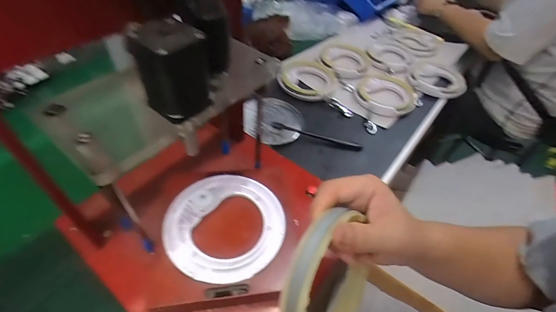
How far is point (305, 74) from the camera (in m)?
0.647
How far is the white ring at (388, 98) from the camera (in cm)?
65.6
